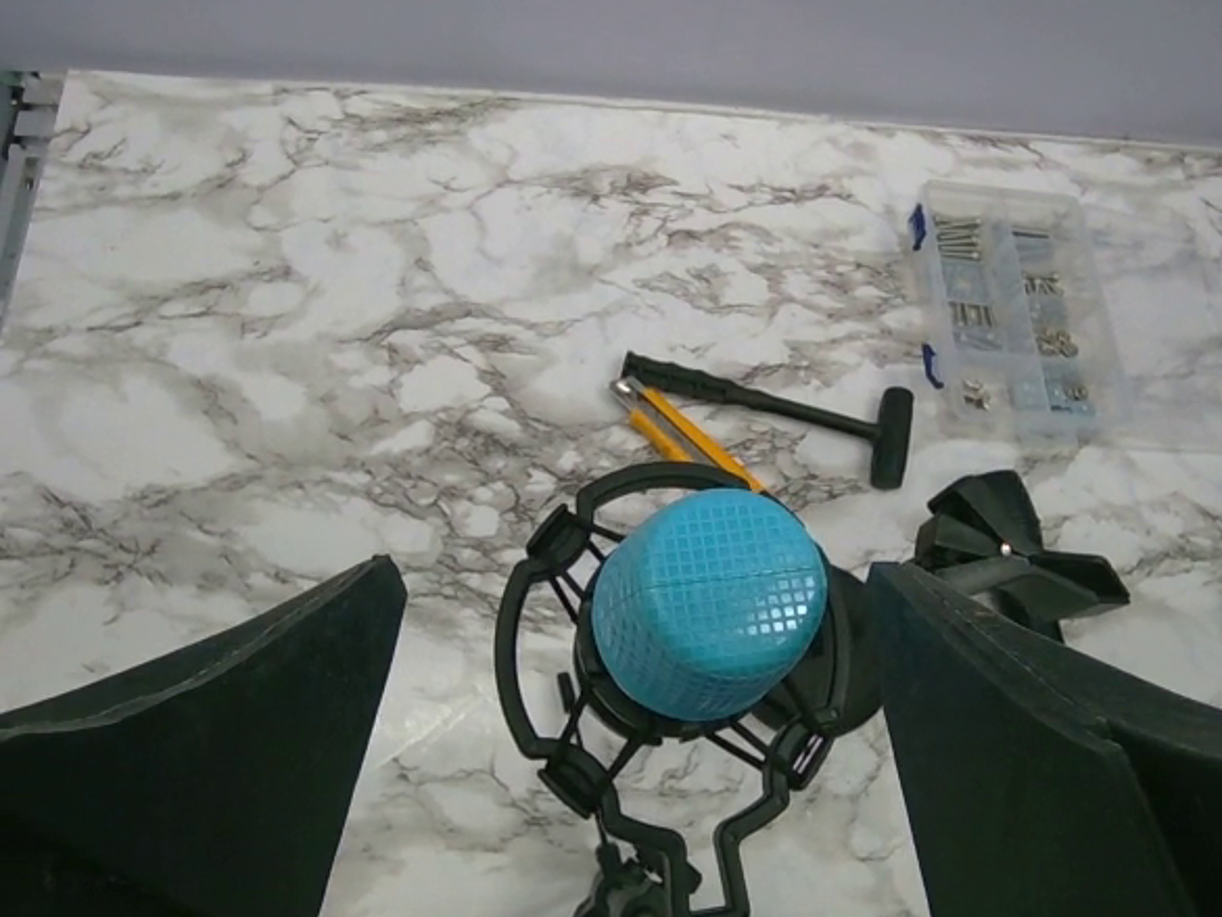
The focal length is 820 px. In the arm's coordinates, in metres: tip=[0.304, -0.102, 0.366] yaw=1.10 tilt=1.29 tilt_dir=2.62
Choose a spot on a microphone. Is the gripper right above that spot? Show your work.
Microphone: at (707, 608)
Spot straight below the gripper: (639, 585)
Offset right in the image ≈ 0.013 m
Offset up in the image ≈ -0.005 m
Image right, in the arm's axes = (cos(yaw), sin(yaw)) = (cos(1.10), sin(1.10)) = (0.454, 0.891)
Image up, in the arm's axes = (-sin(yaw), cos(yaw)) = (-0.891, 0.454)
Move = offset right · image right + offset up · image up = 0.013 · (0.454, 0.891) + (-0.005) · (-0.891, 0.454) = (0.010, 0.009) m
Goal = tip + move = (0.304, -0.102) + (0.010, 0.009) = (0.314, -0.093) m
Length of the move = √(0.010² + 0.009²) = 0.013 m
Lined up (within 0.02 m)? 0.013 < 0.02, so yes
